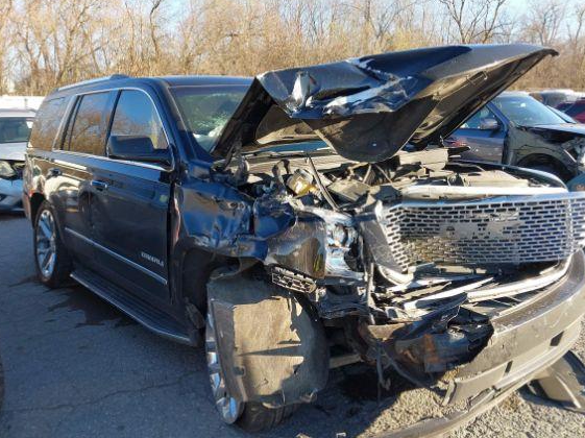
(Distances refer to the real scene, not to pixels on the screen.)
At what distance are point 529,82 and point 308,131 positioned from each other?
123ft

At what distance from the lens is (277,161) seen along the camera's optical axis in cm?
351

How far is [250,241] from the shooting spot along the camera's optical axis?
276 cm

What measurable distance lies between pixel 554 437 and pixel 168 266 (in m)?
2.40

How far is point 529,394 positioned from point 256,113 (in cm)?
234

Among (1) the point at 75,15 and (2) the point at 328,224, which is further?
(1) the point at 75,15

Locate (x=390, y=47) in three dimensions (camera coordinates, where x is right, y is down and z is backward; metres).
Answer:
(4.73, -8.28, -27.35)

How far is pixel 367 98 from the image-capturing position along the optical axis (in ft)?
8.89

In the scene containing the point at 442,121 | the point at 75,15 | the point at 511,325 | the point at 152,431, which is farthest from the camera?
the point at 75,15

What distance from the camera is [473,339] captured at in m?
2.47

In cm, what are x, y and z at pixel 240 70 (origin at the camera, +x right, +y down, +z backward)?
(-238, -677, -2584)

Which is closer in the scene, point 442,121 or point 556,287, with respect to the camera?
point 556,287

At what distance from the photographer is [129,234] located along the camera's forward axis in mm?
4005

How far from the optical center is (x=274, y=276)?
2685 millimetres

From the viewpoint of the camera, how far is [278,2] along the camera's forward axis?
2712 cm

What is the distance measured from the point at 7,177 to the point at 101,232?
5964mm

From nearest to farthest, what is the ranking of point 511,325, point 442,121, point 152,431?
point 511,325, point 152,431, point 442,121

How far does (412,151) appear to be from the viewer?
3.95 metres

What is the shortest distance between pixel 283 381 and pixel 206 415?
2.75 ft

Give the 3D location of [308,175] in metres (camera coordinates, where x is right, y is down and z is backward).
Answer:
(0.08, -0.23, -2.95)

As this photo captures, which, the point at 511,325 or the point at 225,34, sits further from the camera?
the point at 225,34

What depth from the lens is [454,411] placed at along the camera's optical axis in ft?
8.55

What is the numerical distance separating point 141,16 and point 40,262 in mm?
22917
